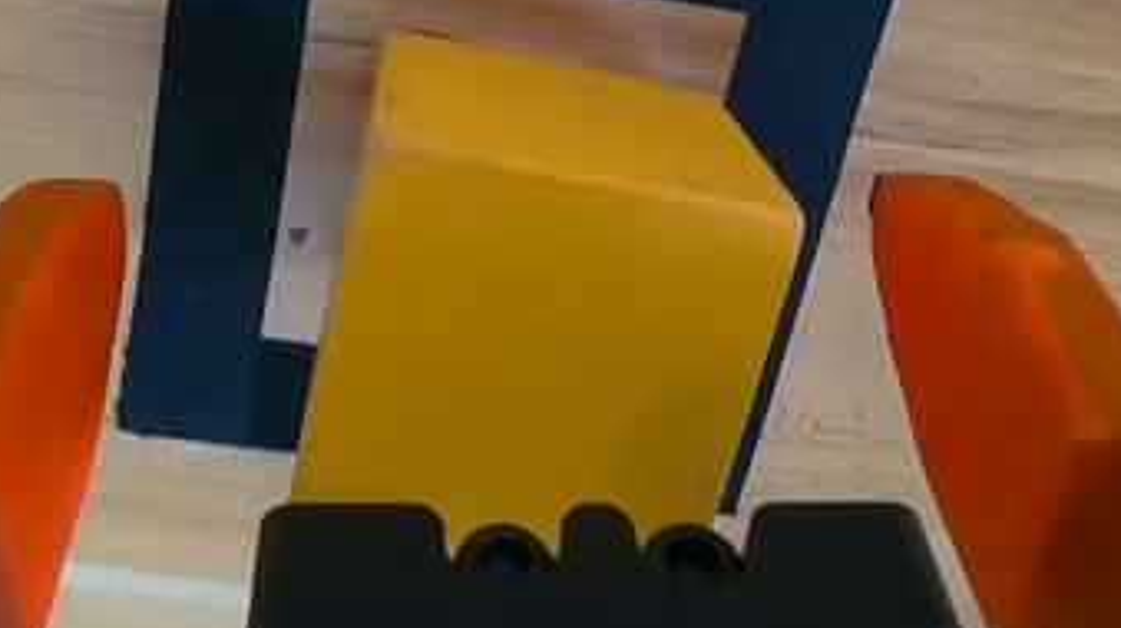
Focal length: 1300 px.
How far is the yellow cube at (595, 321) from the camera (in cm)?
11.3
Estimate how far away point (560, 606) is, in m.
0.08
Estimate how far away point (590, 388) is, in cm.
11.4
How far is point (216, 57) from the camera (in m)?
0.19
